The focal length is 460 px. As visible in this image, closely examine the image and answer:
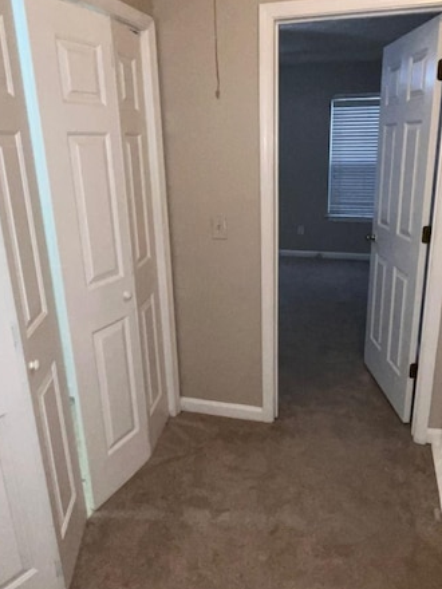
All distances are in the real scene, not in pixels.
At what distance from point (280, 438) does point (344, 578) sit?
0.86 metres

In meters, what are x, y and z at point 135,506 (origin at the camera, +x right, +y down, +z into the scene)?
(-0.36, 0.93, 2.08)

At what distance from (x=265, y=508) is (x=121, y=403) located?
0.79m

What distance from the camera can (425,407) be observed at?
2.30 m

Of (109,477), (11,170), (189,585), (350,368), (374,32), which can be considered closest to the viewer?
(11,170)

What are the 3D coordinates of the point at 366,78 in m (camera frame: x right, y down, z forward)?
(1.85, -2.73, 5.49)

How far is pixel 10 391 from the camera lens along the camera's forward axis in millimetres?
1392

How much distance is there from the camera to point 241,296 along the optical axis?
2.47 m

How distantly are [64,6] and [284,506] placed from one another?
7.04ft

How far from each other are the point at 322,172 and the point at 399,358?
4.09 m

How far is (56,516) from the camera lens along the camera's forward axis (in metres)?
1.65

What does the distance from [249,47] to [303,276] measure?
12.0 feet

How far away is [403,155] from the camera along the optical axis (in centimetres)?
234

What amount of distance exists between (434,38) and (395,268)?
116 centimetres

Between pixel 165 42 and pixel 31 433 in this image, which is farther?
pixel 165 42

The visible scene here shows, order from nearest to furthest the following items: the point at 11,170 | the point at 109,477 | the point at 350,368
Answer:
the point at 11,170
the point at 109,477
the point at 350,368

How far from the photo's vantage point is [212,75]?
2161 mm

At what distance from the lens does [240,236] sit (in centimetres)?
236

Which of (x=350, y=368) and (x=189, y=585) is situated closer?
(x=189, y=585)

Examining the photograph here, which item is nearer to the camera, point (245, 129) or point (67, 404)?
point (67, 404)

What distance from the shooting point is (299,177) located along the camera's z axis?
20.2ft

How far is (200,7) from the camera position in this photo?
209cm

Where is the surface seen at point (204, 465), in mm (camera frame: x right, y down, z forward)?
(-68, 845, 2315)
